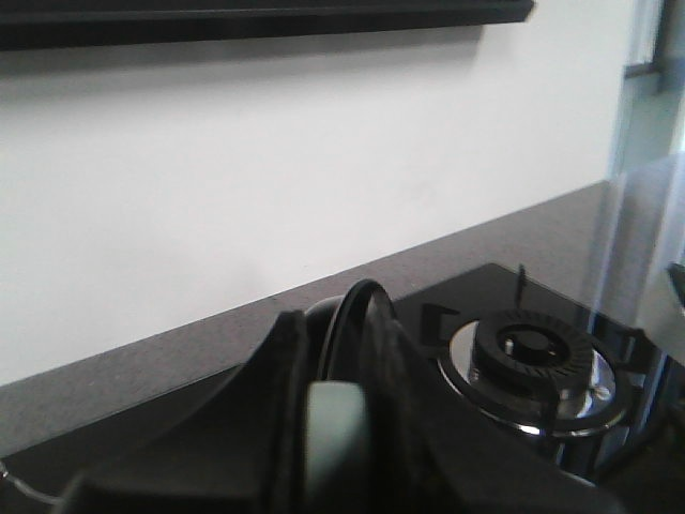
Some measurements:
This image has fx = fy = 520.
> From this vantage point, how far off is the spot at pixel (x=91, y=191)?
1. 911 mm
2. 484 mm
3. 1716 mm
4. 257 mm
2. 484 mm
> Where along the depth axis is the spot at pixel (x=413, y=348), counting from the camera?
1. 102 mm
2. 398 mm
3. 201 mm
1. 102 mm
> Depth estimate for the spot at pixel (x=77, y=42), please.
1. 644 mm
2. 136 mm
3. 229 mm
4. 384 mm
4. 384 mm
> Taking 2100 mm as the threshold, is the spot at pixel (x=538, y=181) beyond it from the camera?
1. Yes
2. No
2. No
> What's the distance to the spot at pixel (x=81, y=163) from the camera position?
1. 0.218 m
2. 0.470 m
2. 0.470 m
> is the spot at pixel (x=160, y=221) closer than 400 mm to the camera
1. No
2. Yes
1. No
